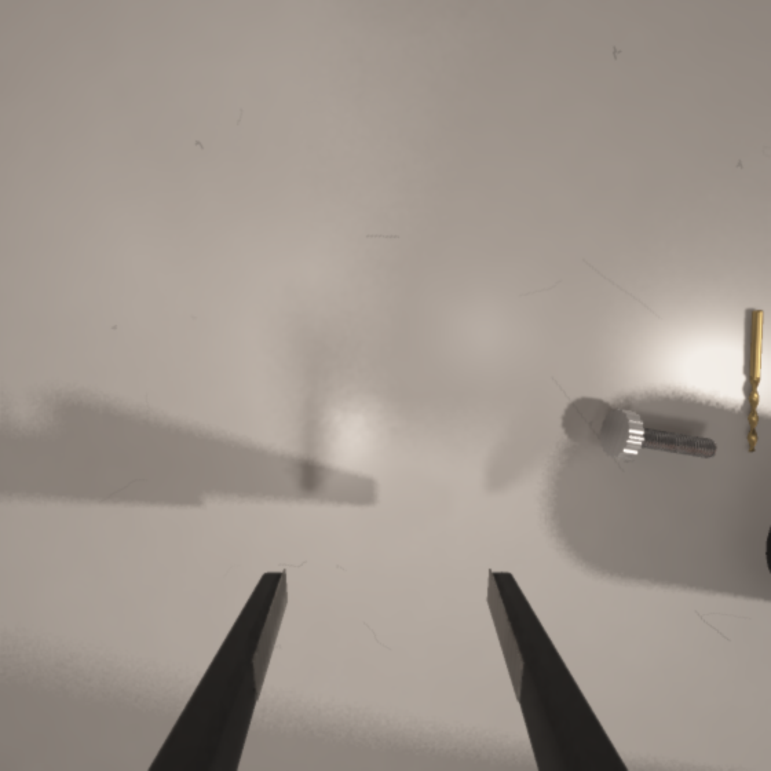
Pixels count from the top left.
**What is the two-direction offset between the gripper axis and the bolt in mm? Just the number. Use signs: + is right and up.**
[+89, +42]

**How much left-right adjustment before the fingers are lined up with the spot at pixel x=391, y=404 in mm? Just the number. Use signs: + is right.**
+2

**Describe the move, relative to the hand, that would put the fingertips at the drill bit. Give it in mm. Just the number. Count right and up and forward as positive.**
[+143, +60, +44]

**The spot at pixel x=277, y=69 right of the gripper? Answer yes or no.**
No

